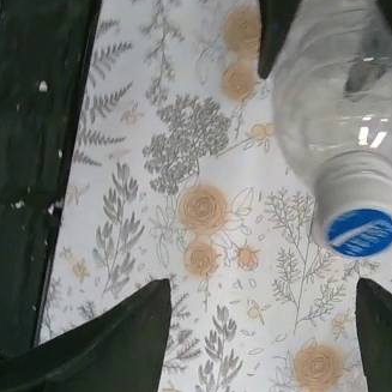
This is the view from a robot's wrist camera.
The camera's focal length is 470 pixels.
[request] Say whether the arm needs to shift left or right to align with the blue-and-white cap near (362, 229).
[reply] right
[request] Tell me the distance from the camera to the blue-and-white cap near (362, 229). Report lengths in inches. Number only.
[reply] 6
